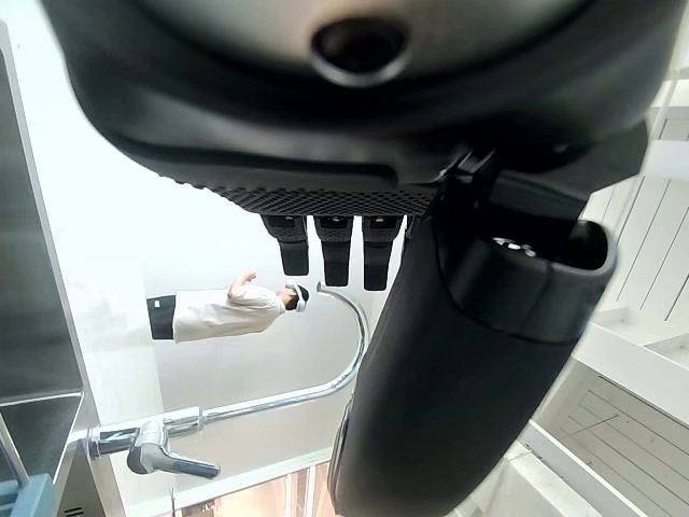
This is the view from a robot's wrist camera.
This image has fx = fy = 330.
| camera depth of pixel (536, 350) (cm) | 6.1 |
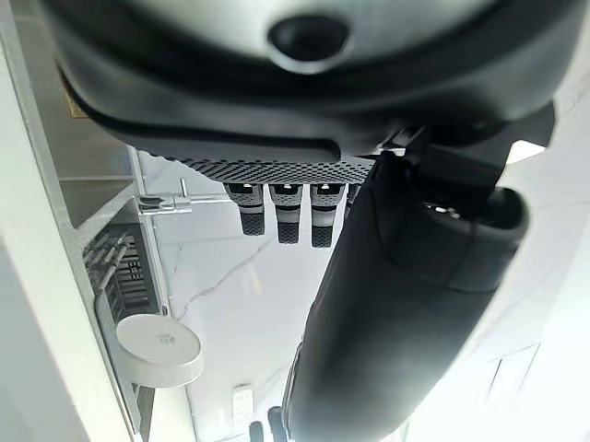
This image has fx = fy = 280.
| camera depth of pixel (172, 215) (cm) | 73.3 |
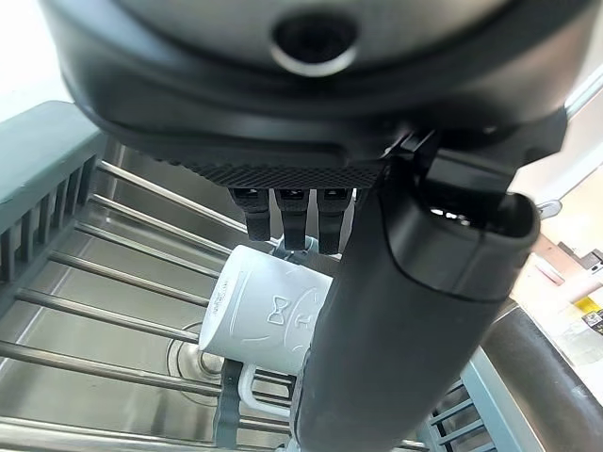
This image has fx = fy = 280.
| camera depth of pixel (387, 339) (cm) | 7.2 |
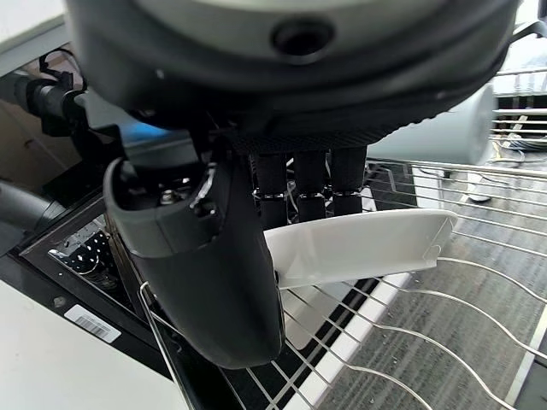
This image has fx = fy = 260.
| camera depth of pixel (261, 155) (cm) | 10.7 |
